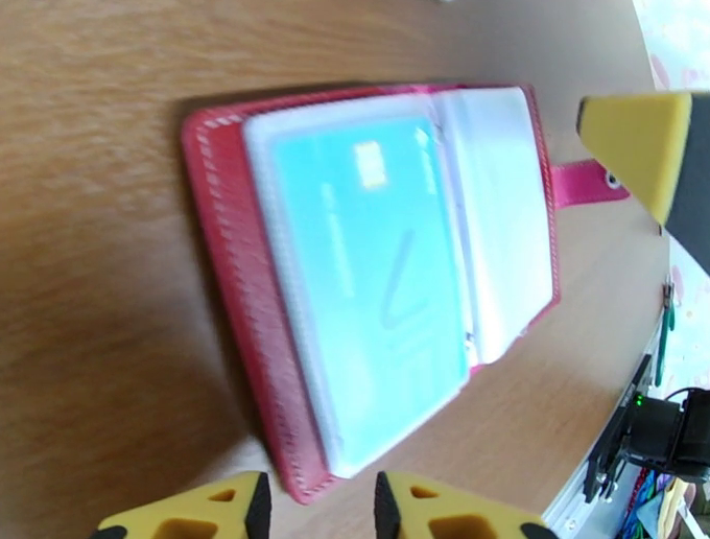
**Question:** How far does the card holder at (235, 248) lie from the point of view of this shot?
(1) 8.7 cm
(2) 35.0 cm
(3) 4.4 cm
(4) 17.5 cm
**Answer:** 1

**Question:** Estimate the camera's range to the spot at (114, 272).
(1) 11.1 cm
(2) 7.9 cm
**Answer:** 2

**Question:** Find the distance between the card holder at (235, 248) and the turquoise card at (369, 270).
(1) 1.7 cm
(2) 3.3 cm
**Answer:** 2

